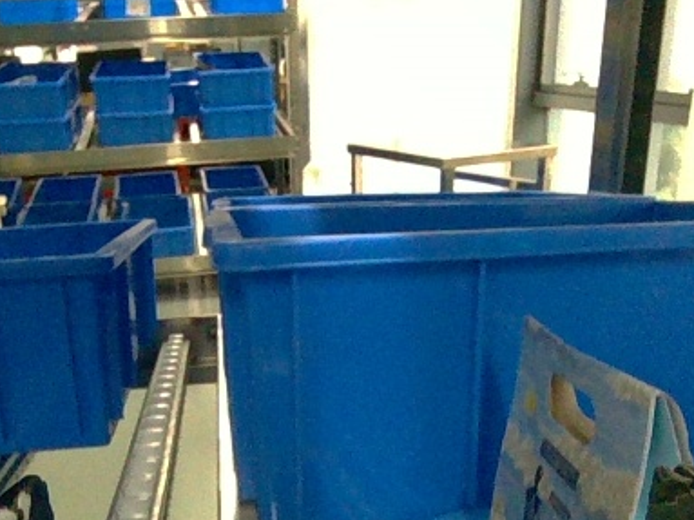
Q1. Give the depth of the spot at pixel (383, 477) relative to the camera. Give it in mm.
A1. 403 millimeters

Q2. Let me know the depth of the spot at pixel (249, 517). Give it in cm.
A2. 41.7 centimeters

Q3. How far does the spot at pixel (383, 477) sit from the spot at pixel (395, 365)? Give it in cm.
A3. 6.7 centimeters

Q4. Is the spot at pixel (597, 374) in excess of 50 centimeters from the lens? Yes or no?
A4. no

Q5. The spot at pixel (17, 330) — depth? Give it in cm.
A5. 58.5 centimeters

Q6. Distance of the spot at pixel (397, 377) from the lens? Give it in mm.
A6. 395 millimeters

